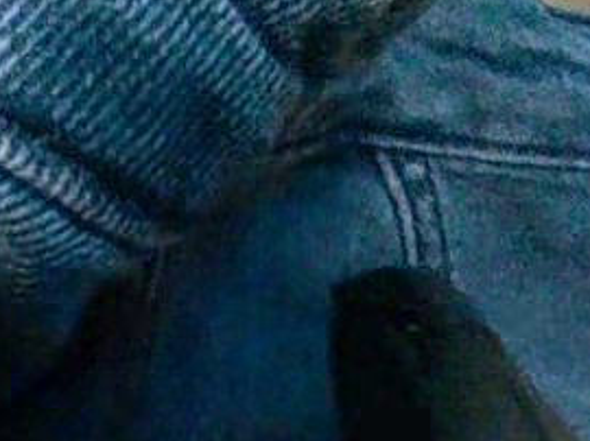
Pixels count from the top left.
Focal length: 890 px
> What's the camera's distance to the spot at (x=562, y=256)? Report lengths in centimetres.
12.9
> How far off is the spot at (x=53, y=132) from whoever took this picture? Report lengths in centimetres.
5.9
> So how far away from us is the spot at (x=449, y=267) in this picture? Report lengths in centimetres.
11.9
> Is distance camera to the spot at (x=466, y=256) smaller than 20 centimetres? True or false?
true
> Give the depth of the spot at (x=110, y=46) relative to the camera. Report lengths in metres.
0.059
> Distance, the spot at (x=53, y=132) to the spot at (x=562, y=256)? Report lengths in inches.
3.5
